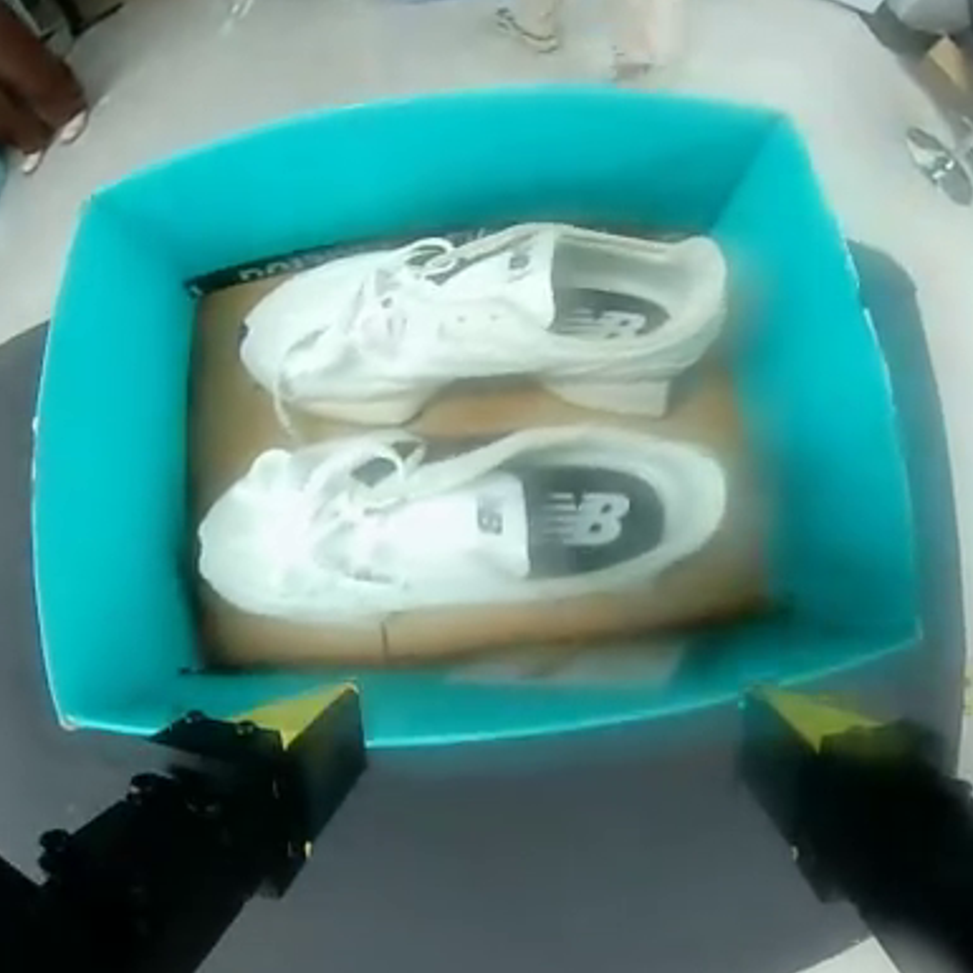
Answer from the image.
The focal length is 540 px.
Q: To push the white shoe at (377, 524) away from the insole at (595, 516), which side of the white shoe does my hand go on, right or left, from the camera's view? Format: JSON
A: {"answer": "right"}
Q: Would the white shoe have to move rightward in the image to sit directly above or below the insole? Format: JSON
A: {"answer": "yes"}
